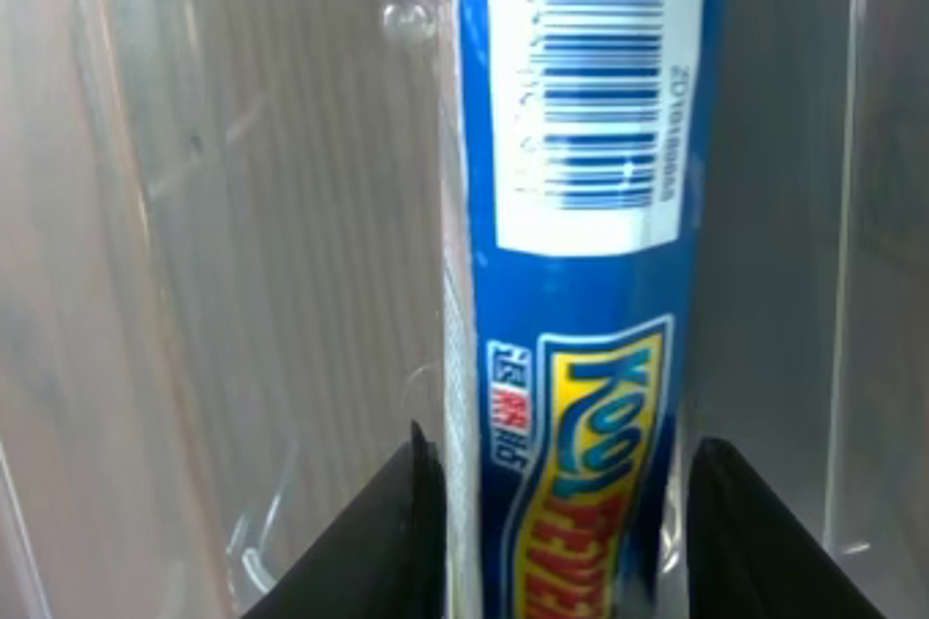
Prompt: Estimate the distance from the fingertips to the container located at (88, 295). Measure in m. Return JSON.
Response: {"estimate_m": 0.132}

